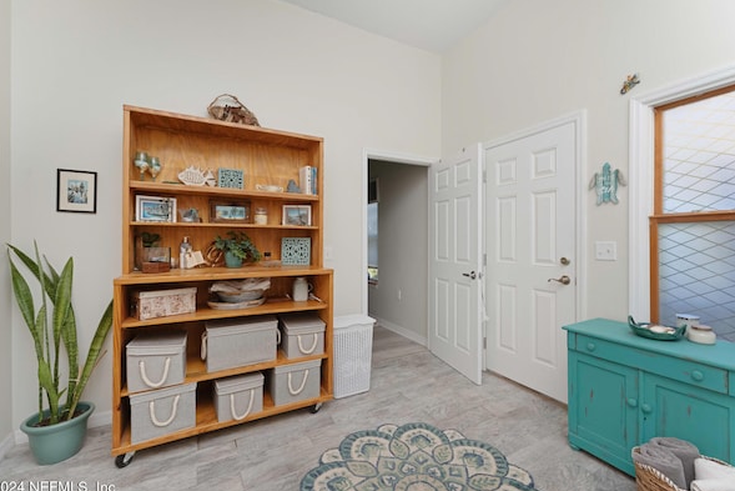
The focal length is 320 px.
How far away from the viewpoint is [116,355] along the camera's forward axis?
1731 millimetres

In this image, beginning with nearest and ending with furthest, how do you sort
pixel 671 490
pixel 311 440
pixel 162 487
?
pixel 671 490 < pixel 162 487 < pixel 311 440

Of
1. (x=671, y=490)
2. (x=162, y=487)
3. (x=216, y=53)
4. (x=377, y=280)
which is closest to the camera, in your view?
(x=671, y=490)

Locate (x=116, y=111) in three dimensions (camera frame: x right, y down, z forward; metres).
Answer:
(-1.64, -0.88, 2.15)

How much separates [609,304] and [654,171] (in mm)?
849

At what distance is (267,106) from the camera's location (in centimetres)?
259

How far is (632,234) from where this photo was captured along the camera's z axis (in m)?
1.87

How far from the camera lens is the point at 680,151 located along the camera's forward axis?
5.75 feet

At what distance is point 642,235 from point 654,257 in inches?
5.7

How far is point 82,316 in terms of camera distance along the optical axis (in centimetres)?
209

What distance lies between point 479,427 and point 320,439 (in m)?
1.02

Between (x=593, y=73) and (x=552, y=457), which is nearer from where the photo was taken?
(x=552, y=457)

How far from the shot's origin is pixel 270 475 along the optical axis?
1.68 metres

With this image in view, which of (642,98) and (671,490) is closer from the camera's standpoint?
(671,490)

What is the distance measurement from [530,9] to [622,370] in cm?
265

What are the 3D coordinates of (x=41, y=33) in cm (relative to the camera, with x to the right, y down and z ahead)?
(-197, -128, 200)

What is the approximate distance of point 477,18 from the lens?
2.81 metres

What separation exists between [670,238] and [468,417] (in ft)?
5.44

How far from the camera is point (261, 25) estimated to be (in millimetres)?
2574

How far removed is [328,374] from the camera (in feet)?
7.55

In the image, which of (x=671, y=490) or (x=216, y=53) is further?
(x=216, y=53)

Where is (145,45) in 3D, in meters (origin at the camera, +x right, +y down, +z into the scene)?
(-1.51, -1.36, 2.22)

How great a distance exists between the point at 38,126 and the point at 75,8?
31.3 inches
